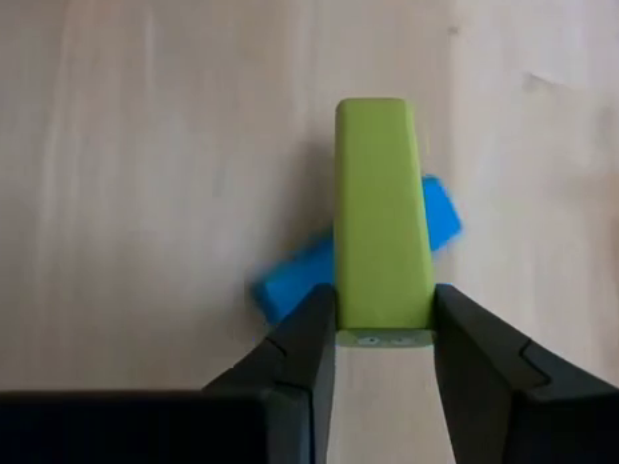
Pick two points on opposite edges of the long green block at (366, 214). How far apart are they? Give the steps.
Real size ≈ 2.3 cm
Opposite edges: (335, 215), (424, 213)
Size in pixels = sqrt((424 - 335)^2 + (215 - 213)^2) = 89 px
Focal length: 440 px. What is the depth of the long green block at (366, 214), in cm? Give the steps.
Depth = focal length * real size / size in pixels = 440 * 2.3 / 89 = 11.4 cm
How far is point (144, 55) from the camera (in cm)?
12.7
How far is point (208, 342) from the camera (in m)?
0.126
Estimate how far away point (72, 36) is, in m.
0.119
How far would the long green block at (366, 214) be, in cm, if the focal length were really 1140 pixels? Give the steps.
Depth = focal length * real size / size in pixels = 1140 * 2.3 / 89 = 29.5 cm
